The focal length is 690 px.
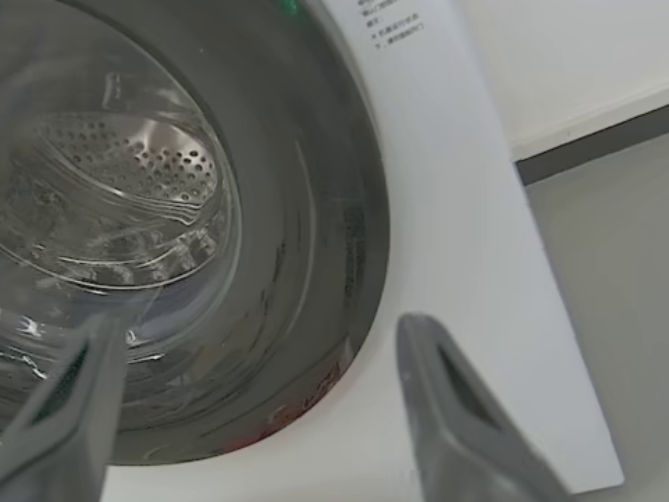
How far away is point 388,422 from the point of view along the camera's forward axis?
0.586 m

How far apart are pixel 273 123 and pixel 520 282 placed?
21.7cm

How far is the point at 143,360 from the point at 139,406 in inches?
1.53

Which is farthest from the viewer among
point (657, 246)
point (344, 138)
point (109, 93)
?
point (657, 246)

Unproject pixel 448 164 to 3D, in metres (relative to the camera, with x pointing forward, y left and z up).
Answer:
(0.453, -0.070, 0.054)

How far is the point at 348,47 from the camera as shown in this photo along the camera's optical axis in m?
0.407

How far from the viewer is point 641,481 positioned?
652 mm

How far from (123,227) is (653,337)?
584mm

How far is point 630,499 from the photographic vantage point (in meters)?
0.642

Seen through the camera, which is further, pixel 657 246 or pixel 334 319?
pixel 657 246

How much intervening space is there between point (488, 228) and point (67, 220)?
0.326m

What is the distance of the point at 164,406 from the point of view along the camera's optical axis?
0.544 m

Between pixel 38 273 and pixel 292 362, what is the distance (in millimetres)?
251

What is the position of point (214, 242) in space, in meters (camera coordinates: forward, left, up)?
(0.533, 0.096, 0.007)

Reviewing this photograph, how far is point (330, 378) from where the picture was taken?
50.0 cm

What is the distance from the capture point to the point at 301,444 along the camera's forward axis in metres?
0.608

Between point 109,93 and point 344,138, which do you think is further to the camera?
point 109,93

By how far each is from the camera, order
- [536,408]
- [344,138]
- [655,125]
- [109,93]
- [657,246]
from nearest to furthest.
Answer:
[344,138]
[109,93]
[536,408]
[657,246]
[655,125]

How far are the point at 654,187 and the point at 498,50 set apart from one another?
282 mm

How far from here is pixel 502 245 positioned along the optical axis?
0.486 metres

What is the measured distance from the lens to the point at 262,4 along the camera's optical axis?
353mm

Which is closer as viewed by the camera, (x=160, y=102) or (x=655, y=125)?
(x=160, y=102)

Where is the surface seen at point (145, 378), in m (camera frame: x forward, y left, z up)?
(0.545, 0.157, -0.105)
